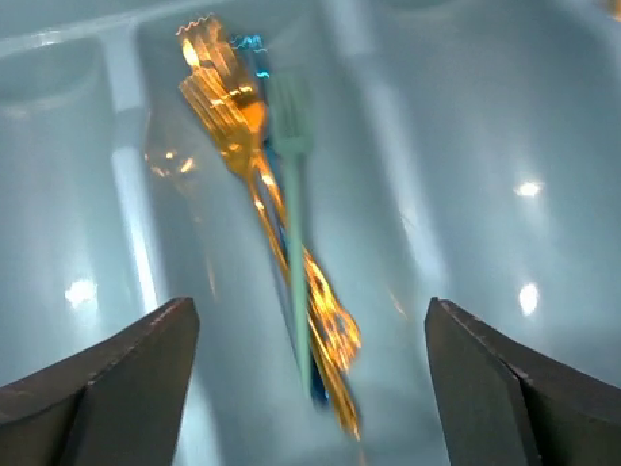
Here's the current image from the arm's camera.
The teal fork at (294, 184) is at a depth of 12 inches.
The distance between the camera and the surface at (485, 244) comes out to 12 inches.
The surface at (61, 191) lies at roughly 12 inches from the camera.
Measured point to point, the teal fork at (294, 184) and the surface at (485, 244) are 5 inches apart.
